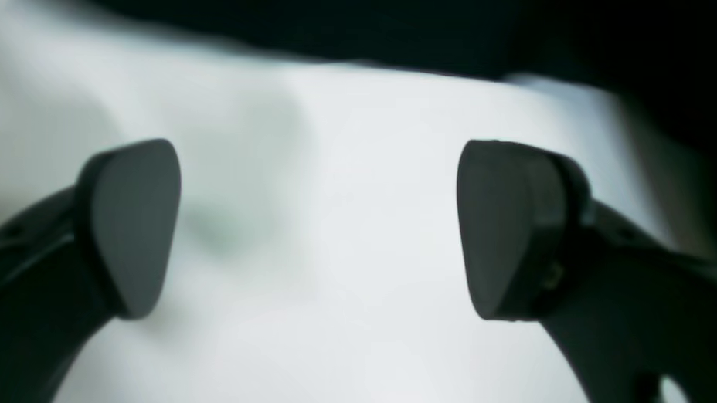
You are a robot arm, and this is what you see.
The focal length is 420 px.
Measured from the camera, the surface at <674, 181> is 9 inches away.
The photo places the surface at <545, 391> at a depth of 8 inches.
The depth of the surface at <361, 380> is 7 inches.
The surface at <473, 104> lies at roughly 8 inches from the camera.
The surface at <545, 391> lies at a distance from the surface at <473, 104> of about 5 inches.
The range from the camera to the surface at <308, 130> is 8 inches.
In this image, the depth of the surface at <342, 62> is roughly 8 inches.
